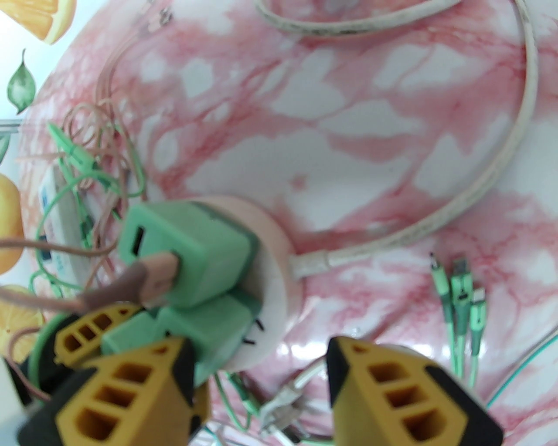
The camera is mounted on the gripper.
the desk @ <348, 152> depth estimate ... 0.132 m
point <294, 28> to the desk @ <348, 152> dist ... 0.076 m
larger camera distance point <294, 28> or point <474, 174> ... Point <294, 28>
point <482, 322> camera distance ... 0.099 m
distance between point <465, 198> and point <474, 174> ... 0.012 m
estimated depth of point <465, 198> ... 0.105 m
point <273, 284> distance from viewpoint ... 0.128 m
